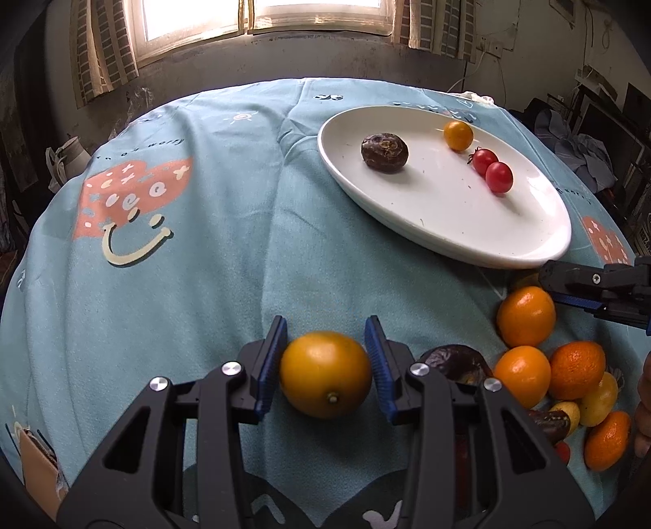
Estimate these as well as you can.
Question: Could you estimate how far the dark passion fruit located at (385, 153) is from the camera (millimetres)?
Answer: Estimated at 197 mm.

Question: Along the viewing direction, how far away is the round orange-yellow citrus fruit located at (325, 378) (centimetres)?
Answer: Its depth is about 8.6 cm.

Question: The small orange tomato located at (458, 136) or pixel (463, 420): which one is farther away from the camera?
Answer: It's the small orange tomato located at (458, 136).

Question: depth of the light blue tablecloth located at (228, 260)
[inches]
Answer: Its depth is about 5.8 in.

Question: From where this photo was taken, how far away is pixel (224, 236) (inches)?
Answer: It's roughly 6.2 in from the lens.

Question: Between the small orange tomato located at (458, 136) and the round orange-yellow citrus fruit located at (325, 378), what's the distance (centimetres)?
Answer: It's about 28.6 cm.

